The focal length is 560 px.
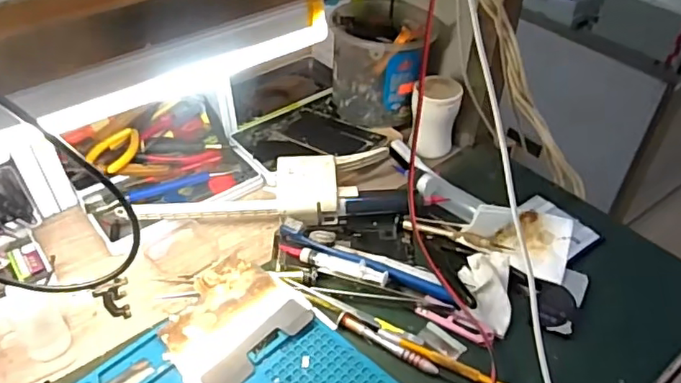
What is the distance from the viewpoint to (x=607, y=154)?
1216mm

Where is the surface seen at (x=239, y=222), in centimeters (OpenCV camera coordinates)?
(-10.5, 3.2, 58.6)

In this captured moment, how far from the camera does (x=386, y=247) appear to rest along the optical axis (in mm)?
557

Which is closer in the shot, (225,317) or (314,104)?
(225,317)

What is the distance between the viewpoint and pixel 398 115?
678mm

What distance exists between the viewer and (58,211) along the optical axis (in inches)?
23.35

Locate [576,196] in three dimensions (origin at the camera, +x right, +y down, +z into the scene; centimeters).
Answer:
(25.4, 0.6, 60.9)

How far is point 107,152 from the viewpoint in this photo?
0.623 m

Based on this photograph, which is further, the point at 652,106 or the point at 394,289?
the point at 652,106

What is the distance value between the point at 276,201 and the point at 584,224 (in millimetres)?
314

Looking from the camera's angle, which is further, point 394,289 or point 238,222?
point 238,222

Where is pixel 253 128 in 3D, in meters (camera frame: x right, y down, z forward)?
(-0.110, -0.079, 0.708)

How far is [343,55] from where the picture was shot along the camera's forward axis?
65.1 cm

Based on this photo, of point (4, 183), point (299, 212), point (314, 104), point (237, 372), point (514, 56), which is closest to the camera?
point (237, 372)

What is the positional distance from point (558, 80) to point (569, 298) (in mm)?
840

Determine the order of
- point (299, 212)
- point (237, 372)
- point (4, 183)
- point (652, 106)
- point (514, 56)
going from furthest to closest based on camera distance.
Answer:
point (652, 106), point (4, 183), point (299, 212), point (514, 56), point (237, 372)

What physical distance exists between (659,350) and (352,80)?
1.354 feet

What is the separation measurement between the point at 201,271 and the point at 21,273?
0.565ft

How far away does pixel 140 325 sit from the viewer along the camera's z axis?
0.493m

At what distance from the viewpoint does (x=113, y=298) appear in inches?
20.22

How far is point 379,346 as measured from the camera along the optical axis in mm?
471

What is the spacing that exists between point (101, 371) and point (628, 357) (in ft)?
1.417

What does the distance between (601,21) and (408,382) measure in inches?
38.56
